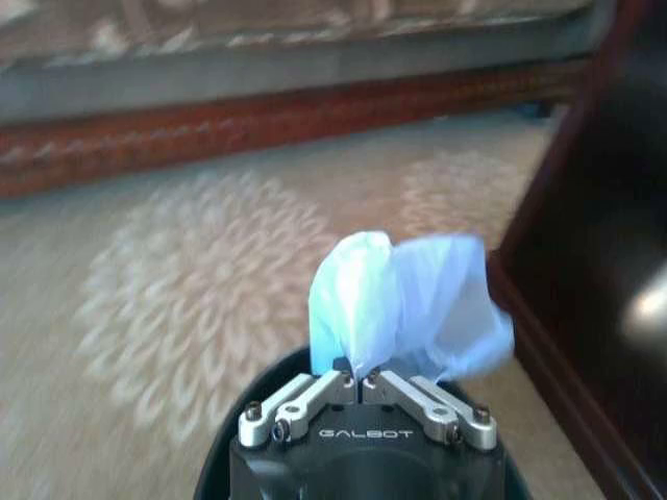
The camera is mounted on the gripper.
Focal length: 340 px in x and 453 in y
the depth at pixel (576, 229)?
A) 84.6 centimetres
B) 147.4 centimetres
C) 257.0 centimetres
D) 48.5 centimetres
D) 48.5 centimetres
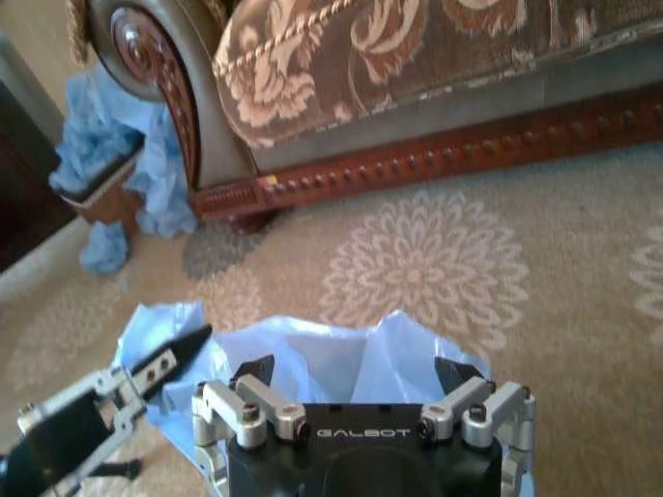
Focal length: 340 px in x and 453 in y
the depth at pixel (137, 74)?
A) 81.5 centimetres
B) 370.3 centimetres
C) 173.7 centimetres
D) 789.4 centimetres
A) 81.5 centimetres
